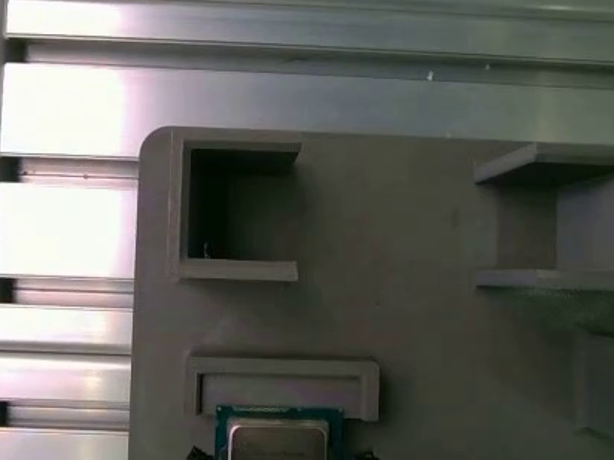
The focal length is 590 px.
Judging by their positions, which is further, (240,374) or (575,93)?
(575,93)

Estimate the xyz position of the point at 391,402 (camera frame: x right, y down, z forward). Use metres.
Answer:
(0.026, 0.055, 0.188)

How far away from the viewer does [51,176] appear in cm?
19.0

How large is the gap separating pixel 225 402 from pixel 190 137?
0.260 feet

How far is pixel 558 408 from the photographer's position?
19.5 cm

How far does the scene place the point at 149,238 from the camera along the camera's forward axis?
0.602 ft

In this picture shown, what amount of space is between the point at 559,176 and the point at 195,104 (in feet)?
0.374

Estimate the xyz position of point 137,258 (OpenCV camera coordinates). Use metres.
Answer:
(-0.054, 0.009, 0.183)

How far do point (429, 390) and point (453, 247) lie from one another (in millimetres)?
46

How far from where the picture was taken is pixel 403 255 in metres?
0.192

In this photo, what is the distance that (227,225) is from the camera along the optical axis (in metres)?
0.186

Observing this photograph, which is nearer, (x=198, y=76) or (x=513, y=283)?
(x=513, y=283)

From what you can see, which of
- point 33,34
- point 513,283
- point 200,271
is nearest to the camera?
point 200,271

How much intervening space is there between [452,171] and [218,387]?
101 millimetres

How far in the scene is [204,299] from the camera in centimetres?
18.3

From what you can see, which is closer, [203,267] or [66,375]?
[203,267]

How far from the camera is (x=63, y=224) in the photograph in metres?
0.186

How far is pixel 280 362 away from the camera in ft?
0.576

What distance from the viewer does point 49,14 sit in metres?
0.190

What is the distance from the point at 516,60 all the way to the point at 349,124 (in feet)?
0.204

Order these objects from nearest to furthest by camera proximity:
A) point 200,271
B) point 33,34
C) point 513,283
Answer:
1. point 200,271
2. point 513,283
3. point 33,34

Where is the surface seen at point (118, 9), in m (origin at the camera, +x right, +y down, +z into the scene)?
(-0.063, -0.074, 0.193)

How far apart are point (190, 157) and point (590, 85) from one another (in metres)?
0.146
